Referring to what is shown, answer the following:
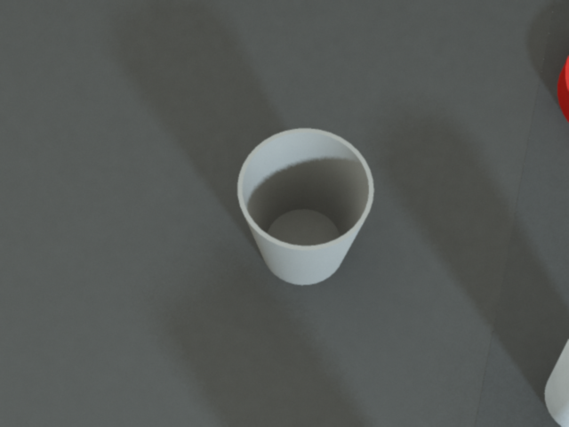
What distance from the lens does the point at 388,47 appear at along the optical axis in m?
0.782

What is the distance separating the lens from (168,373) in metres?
0.668

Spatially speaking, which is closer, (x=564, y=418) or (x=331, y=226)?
(x=564, y=418)

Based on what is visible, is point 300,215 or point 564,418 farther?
point 300,215

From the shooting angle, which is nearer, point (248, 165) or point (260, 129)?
point (248, 165)

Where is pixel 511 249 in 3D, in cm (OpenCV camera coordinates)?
(16.7, 2.6, 70.6)

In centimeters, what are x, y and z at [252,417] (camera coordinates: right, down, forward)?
(-2.1, 13.9, 65.5)

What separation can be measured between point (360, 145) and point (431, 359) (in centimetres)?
17.6

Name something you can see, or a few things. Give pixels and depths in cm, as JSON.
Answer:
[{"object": "cup", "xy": [305, 202], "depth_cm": 70.9}]

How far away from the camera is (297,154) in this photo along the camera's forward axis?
65.9cm

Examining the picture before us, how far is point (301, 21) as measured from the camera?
0.793m

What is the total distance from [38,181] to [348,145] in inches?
9.83

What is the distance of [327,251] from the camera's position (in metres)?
0.614

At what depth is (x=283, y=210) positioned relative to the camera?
2.330 feet

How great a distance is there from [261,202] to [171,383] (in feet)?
0.461

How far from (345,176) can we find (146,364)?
0.190m

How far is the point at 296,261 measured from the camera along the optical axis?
0.631 m

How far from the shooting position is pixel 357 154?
2.073 ft
